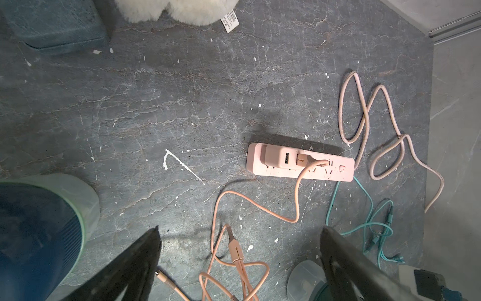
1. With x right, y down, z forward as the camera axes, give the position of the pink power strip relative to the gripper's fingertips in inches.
(1.4, -1.4, 5.6)
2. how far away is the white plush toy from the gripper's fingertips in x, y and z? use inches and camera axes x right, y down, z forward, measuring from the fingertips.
(-2.3, -7.9, 4.3)
